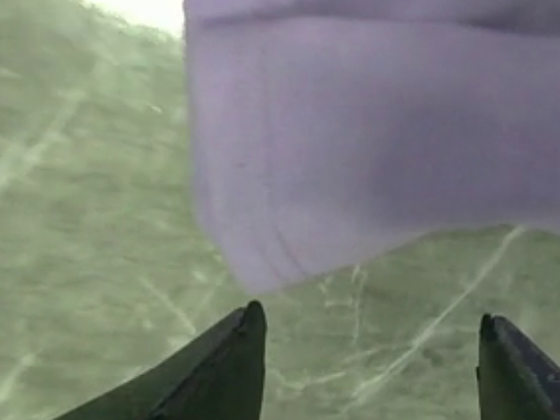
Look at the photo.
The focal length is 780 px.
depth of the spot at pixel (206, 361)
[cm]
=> 11.5 centimetres.
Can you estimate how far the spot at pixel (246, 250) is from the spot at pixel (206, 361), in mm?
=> 119 millimetres.
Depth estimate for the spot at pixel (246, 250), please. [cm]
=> 23.3 centimetres.
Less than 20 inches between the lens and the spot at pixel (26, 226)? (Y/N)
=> Y.
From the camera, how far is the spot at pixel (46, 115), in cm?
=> 23.3 centimetres.
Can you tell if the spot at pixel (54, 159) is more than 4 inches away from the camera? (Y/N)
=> Y.
